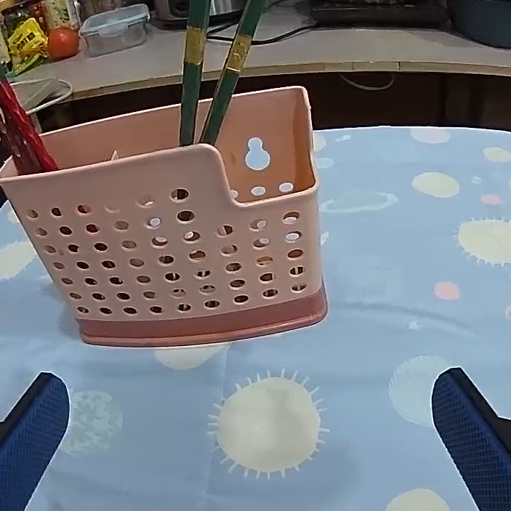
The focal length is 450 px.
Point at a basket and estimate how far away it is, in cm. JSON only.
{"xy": [161, 240], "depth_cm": 26.0}
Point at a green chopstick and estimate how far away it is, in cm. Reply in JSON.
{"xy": [257, 1], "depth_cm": 17.5}
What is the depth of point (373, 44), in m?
0.69
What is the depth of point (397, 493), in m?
0.21
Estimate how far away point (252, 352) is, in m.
0.29
